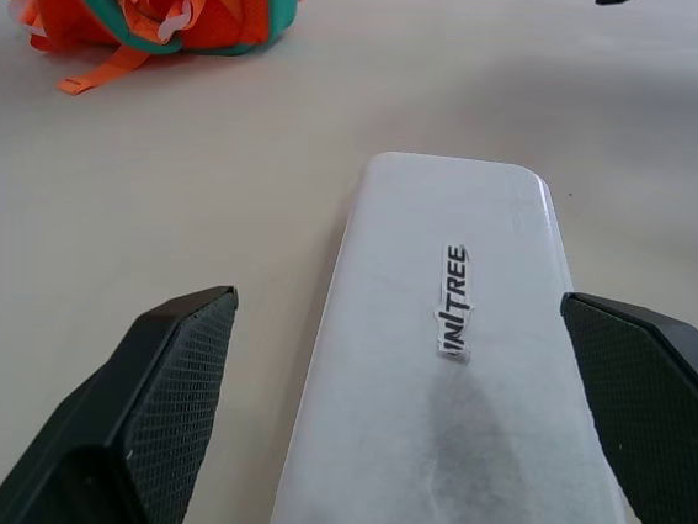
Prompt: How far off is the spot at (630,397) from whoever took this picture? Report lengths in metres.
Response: Approximately 0.076m.

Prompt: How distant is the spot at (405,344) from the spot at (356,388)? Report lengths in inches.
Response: I'd say 0.7in.

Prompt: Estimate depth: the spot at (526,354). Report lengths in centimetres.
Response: Somewhere near 12.5cm.

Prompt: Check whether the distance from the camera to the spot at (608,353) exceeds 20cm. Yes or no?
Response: No.

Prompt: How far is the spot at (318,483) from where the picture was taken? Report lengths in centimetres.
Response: Maybe 10.6cm.

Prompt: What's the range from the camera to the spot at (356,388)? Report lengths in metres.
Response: About 0.120m.

